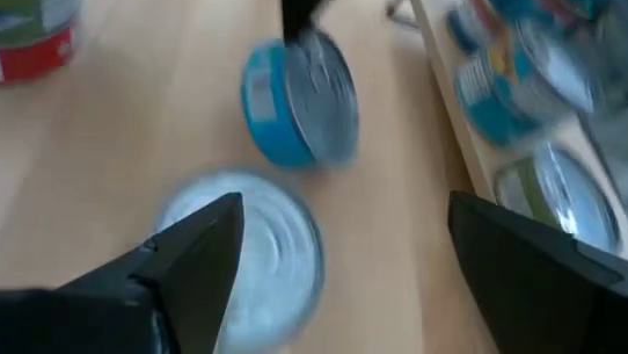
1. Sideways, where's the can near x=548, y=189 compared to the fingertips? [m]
0.15 m to the right
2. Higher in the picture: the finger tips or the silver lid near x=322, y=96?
the silver lid near x=322, y=96
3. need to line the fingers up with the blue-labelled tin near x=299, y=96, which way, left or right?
left
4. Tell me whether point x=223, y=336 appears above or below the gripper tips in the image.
below
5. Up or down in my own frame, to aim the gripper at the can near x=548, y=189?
down
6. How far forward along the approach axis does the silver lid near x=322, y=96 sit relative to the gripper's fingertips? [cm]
12 cm
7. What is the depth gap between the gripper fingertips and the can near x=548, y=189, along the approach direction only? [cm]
12 cm
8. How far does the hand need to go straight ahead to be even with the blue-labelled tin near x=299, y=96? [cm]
10 cm
